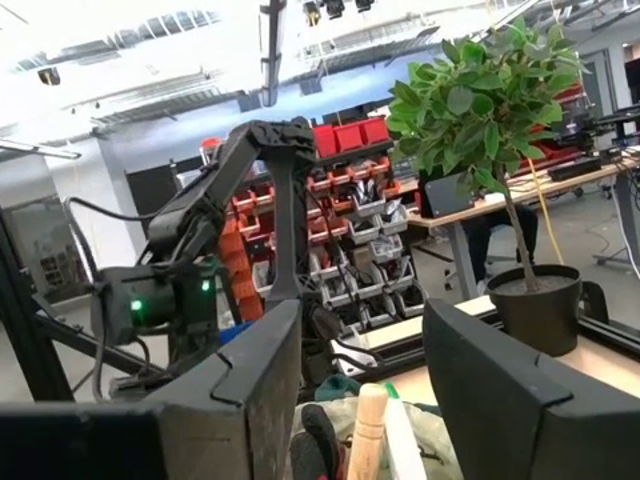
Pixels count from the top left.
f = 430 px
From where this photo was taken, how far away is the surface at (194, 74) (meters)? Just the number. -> 4.5
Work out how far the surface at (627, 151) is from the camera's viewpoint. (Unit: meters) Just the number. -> 2.6
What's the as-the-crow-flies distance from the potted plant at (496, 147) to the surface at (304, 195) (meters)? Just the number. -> 0.3
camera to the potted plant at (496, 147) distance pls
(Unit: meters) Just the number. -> 0.5
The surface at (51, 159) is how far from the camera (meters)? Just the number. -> 4.8
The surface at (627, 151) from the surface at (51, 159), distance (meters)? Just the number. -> 5.4
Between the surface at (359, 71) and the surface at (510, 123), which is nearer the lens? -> surface at (510, 123)
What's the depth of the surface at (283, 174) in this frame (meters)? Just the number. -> 0.6
